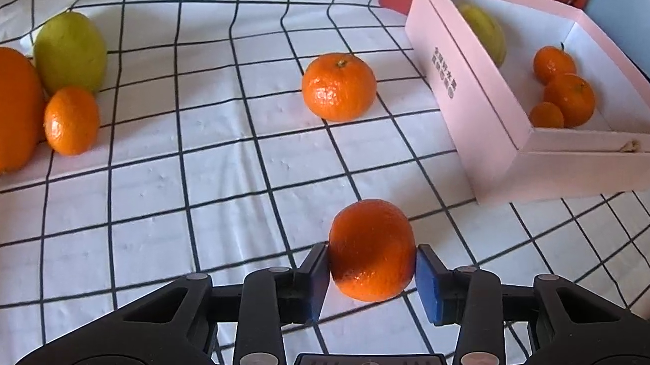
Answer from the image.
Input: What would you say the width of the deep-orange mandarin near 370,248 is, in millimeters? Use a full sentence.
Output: The real width of the deep-orange mandarin near 370,248 is roughly 32 millimetres.
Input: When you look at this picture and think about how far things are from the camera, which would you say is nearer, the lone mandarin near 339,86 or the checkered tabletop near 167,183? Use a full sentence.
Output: Between the lone mandarin near 339,86 and the checkered tabletop, the one more in the foreground is the checkered tabletop.
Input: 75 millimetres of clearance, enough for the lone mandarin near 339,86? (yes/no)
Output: Yes.
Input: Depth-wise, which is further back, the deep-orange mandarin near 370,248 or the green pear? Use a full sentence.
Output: Of the deep-orange mandarin near 370,248 and the green pear, the one sitting further away is the green pear.
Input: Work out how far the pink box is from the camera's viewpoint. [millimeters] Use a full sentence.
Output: The range from the camera to the pink box is 224 millimetres.
